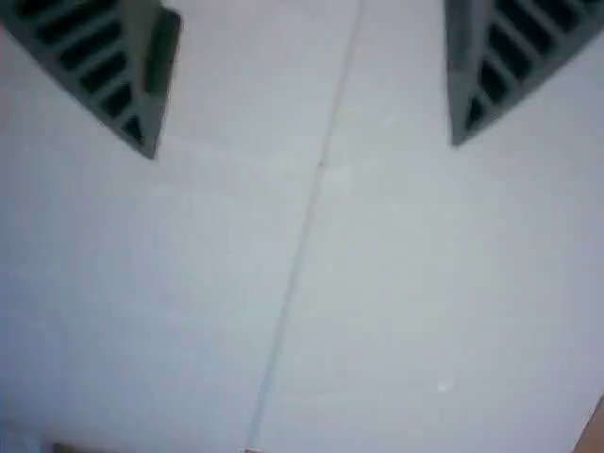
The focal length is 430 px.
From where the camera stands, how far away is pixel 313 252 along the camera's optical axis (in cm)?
26.5

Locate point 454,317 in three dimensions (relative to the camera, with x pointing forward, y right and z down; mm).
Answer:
(276, 104, 62)

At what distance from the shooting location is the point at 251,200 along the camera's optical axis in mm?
260

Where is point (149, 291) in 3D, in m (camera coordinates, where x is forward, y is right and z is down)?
(0.263, -0.087, 0.043)

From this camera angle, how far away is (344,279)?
269 mm

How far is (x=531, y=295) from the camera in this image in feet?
0.902

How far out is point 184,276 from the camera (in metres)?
0.263

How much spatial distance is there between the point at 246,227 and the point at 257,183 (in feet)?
0.091

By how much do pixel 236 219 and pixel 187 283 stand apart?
5.0 centimetres

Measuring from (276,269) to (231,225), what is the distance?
0.039 metres

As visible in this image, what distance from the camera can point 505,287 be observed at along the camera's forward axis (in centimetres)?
27.4

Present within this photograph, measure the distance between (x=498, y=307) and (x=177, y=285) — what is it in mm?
203

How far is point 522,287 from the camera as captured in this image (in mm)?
274

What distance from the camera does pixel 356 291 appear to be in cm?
27.0

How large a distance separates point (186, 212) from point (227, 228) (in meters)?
0.027

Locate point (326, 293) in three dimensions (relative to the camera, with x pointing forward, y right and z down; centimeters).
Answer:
(27.0, 2.2, 4.5)

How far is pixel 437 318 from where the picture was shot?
0.276 metres
